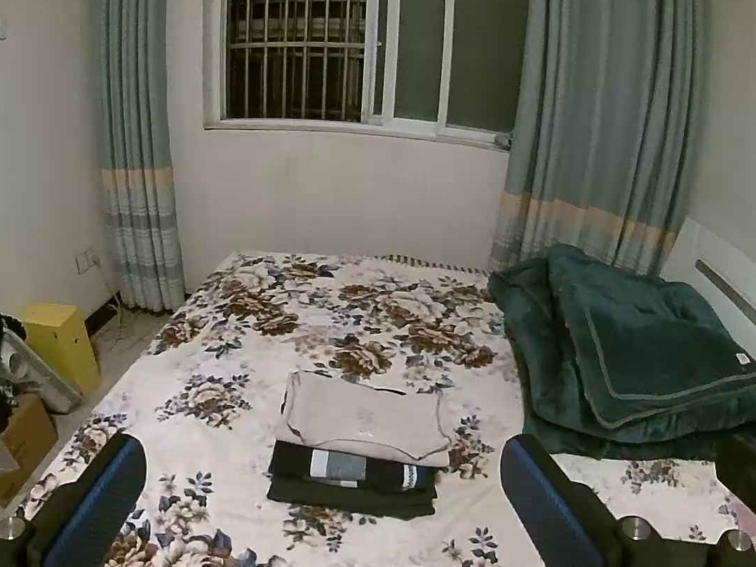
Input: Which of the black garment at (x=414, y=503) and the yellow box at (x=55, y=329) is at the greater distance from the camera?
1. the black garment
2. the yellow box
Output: 2
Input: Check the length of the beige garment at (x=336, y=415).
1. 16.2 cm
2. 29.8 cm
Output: 2
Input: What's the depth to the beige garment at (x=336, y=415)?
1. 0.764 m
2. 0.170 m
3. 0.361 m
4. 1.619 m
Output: 1
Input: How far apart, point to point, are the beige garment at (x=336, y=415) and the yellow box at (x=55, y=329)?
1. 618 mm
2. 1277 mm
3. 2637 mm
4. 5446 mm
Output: 2
